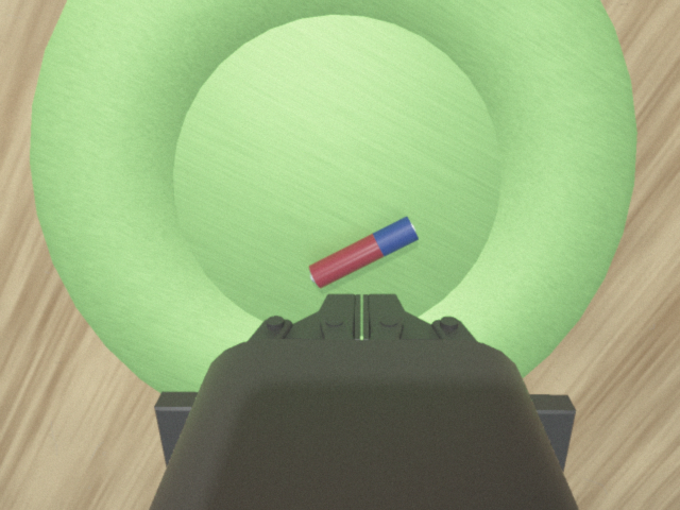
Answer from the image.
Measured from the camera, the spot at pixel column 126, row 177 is 20.3 centimetres away.
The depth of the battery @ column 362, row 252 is 21.2 centimetres.
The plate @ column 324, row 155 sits 20.9 centimetres from the camera.
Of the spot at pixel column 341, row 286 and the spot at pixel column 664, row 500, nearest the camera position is the spot at pixel column 341, row 286.
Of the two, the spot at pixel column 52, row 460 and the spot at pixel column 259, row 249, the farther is the spot at pixel column 52, row 460.
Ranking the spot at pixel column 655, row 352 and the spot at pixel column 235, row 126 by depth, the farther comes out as the spot at pixel column 655, row 352.
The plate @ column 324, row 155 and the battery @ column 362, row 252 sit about 4.0 centimetres from each other.
